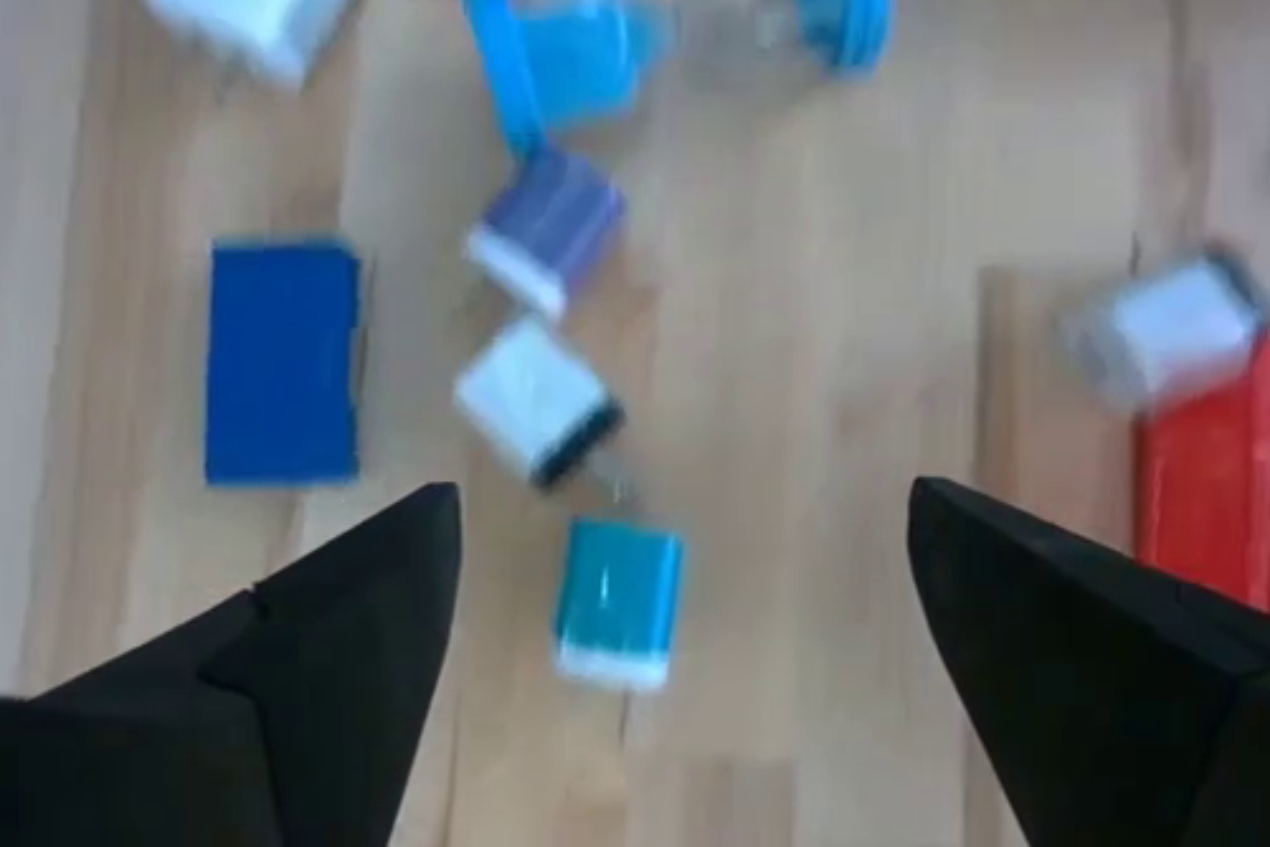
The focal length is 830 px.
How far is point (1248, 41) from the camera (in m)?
0.235
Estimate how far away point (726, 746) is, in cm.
21.3
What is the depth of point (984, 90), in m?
0.233
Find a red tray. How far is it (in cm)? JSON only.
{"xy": [1240, 465], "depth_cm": 17.0}
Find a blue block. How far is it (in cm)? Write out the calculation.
Location: (282, 419)
Edges: (282, 244), (282, 483)
Apparent size = 483 - 244 = 239 px
Actual size ~ 6.0 cm
Depth = focal length * actual size / apparent size = 830 * 6.0 / 239 = 20.8 cm
